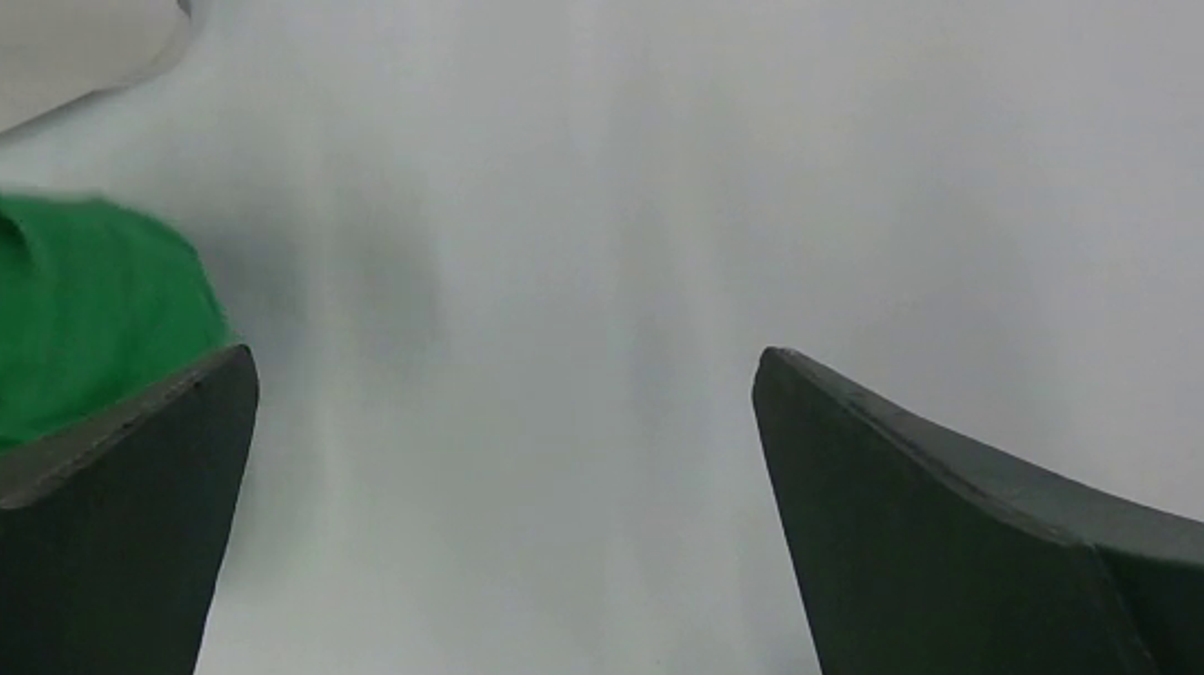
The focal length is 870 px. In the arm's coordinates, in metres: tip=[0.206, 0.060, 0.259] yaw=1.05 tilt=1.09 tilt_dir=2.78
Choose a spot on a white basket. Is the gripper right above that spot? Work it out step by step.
White basket: at (34, 1)
Where the gripper would land: (675, 397)
Gap right in the picture ~ -0.251 m
Gap up in the picture ~ 0.167 m
Picture right, in the arm's axes = (cos(yaw), sin(yaw)) = (cos(1.05), sin(1.05)) = (0.498, 0.867)
Picture up, in the arm's axes = (-sin(yaw), cos(yaw)) = (-0.867, 0.498)
Move = gap right * picture right + gap up * picture up = -0.251 * (0.498, 0.867) + 0.167 * (-0.867, 0.498) = (-0.270, -0.134) m
New position = tip + move = (0.206, 0.060) + (-0.270, -0.134) = (-0.064, -0.074) m
Distance to move = sqrt((-0.270)**2 + (-0.134)**2) = 0.301 m
Lined up (within 0.02 m)? 0.301 >= 0.02, so no
